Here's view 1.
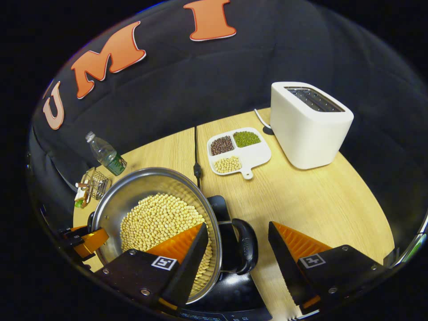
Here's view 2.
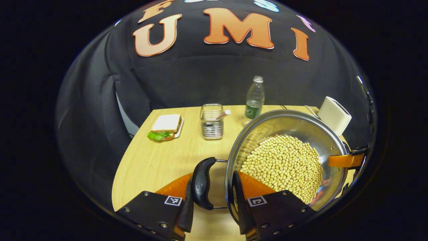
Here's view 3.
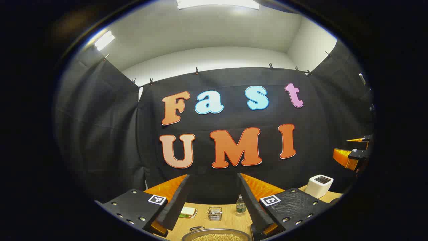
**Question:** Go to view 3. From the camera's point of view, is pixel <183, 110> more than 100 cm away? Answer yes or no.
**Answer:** no

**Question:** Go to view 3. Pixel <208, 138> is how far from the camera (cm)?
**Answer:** 59.1 cm

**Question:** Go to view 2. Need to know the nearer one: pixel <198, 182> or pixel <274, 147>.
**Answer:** pixel <198, 182>

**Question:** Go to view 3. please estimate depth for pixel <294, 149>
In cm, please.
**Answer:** 46.4 cm

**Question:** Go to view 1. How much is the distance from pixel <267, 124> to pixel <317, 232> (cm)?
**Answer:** 35.4 cm

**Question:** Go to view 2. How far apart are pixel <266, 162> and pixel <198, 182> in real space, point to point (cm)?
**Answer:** 13.3 cm

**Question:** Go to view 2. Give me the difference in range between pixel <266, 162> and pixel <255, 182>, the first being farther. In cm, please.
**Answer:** 7.5 cm

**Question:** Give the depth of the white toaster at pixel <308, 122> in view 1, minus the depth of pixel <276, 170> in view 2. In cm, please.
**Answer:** 2.7 cm

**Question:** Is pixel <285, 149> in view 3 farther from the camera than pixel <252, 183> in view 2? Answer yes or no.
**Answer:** yes

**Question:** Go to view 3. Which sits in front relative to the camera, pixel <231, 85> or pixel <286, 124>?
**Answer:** pixel <286, 124>

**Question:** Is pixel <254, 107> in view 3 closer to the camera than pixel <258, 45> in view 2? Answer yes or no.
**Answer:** no

